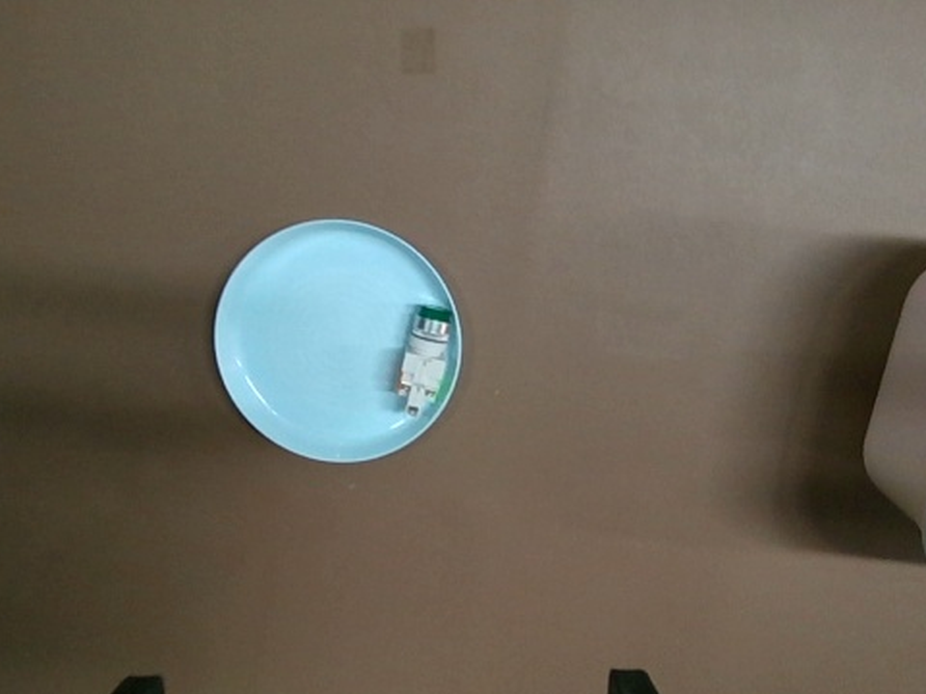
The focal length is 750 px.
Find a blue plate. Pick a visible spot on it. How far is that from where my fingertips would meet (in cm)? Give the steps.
Where the fingertips would meet: at (391, 689), depth ≈ 16.4 cm
Blue plate: at (319, 303), depth ≈ 56.5 cm
Forward = object depth - fingertip depth = 56.5 - 16.4 = 40.1 cm
Right of the fingertips ≈ -8.0 cm
Down from the fingertips ≈ -14.0 cm
Straight-line distance = √(forward² + right² + down²) = √(40.1² + (-8.0)² + (-14.0)²) = 43.2 cm
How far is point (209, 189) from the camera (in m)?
0.55
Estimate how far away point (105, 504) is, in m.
0.62
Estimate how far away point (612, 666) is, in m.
0.65
